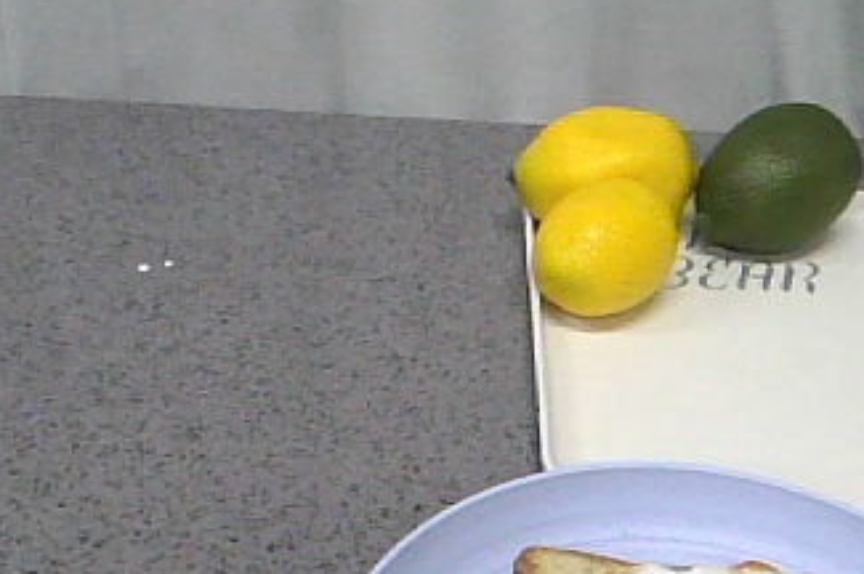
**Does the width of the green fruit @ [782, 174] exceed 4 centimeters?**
Yes.

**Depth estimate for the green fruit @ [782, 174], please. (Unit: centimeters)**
60.7

